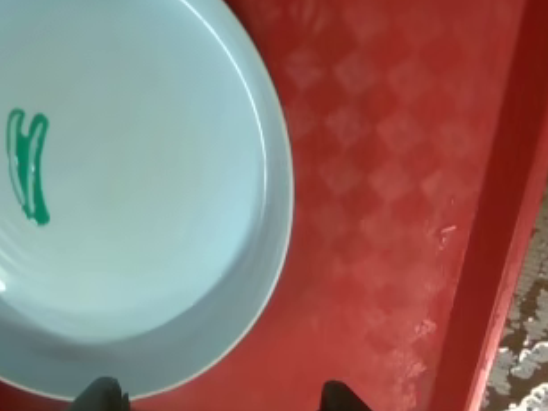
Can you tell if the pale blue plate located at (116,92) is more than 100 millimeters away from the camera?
yep

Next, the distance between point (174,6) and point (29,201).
100 millimeters

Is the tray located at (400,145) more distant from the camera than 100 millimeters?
yep

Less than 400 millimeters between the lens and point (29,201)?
yep

